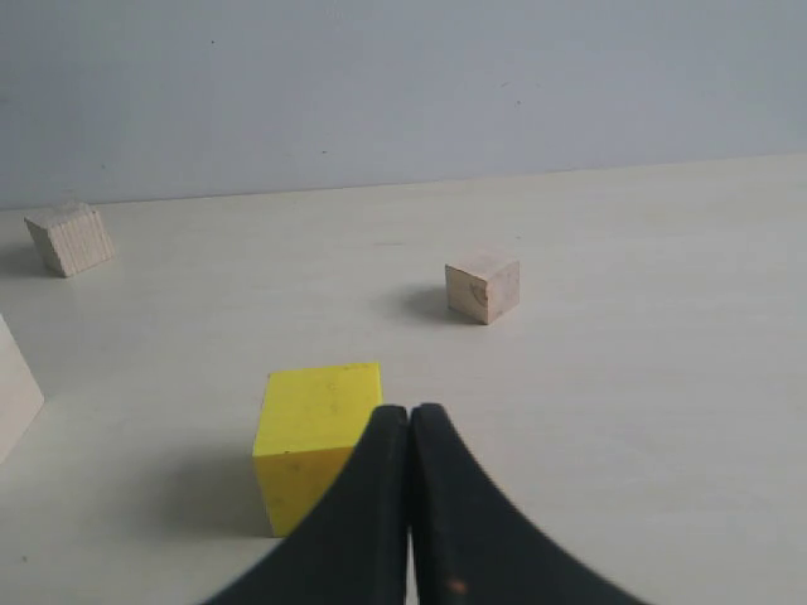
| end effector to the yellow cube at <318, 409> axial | 0.168m |
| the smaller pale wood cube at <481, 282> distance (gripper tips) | 0.325m |
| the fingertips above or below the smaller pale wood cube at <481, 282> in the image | below |
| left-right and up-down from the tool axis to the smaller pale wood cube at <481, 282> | 0.059m right, 0.082m down |
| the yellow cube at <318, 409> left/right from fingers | 0.041m left |
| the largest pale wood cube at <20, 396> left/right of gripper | left |
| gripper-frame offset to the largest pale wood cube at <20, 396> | 0.243m left, 0.138m down, 0.254m forward |
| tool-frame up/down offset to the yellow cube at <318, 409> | 0.096m down |
